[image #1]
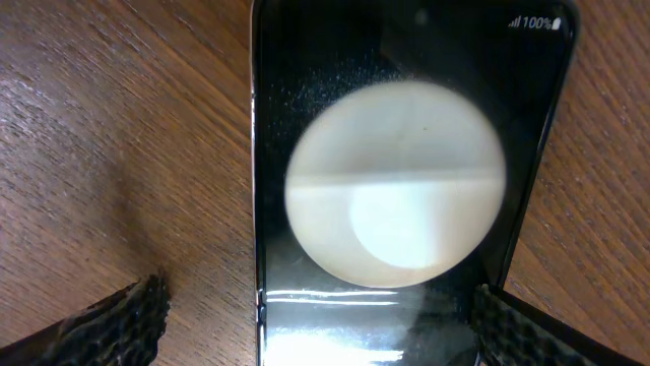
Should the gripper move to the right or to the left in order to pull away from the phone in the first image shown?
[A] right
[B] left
B
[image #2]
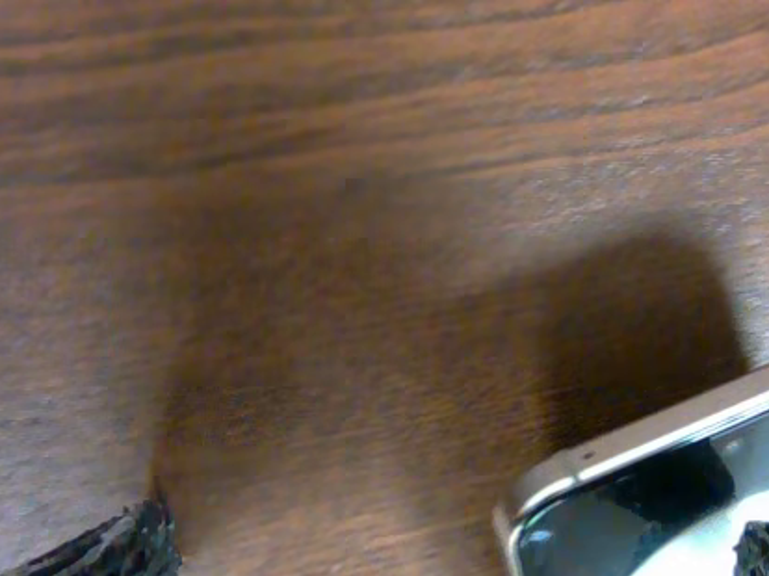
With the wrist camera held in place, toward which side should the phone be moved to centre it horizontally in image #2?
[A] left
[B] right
A
